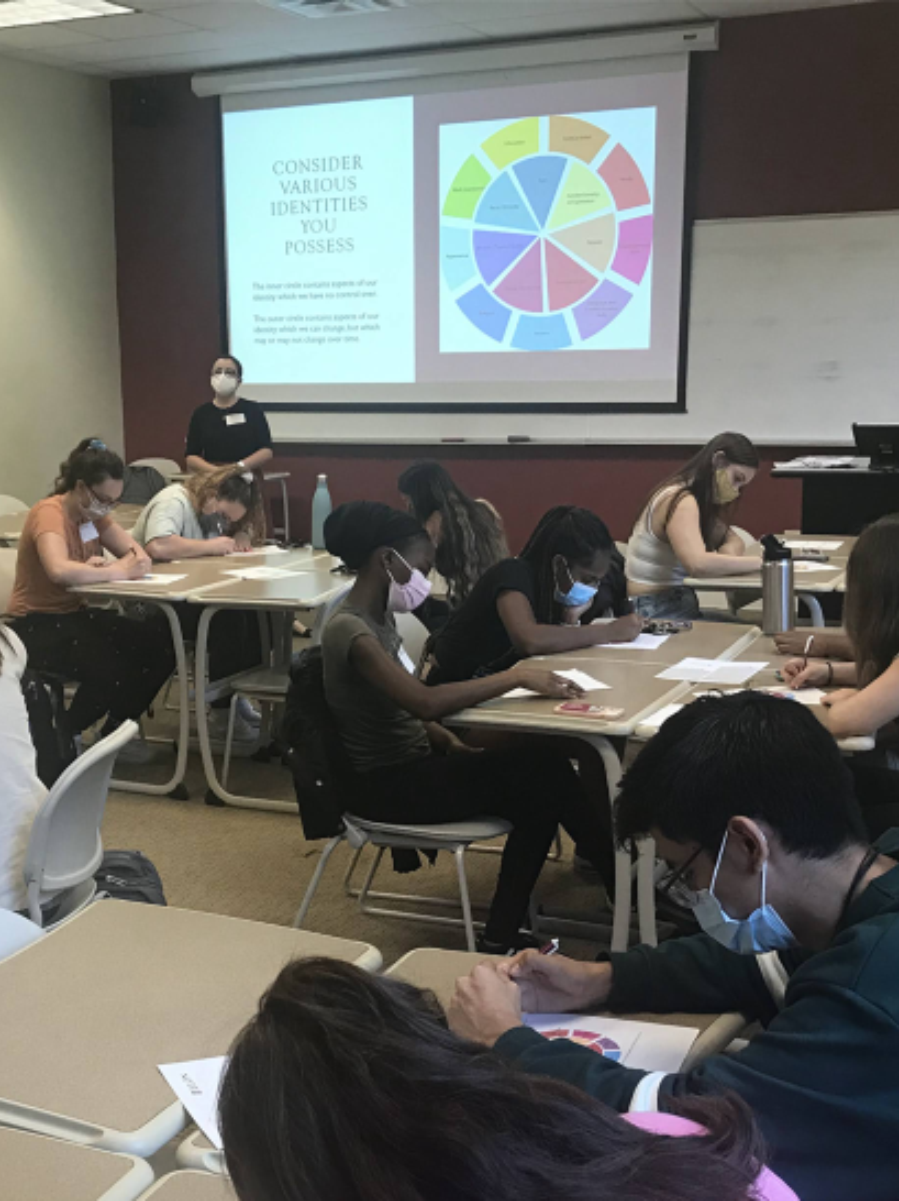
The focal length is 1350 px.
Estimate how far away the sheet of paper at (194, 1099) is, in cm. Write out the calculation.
Endpoints: (215, 1056), (215, 1149)
Real size ≈ 10.7 cm
Size in the image = 1149 − 1056 = 93 px
Depth = focal length × real size / size in the image = 1350 × 10.7 / 93 = 155.3 cm
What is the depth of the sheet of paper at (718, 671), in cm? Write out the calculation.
Endpoints: (656, 677), (767, 663)
Real size ≈ 29.4 cm
Size in the image = √((767 − 656)² + (677 − 663)²) = 112 px
Depth = focal length × real size / size in the image = 1350 × 29.4 / 112 = 354.4 cm
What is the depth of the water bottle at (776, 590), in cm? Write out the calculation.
Endpoints: (772, 533), (773, 635)
Real size ≈ 30.9 cm
Size in the image = √((773 − 772)² + (635 − 533)²) = 102 px
Depth = focal length × real size / size in the image = 1350 × 30.9 / 102 = 409.0 cm
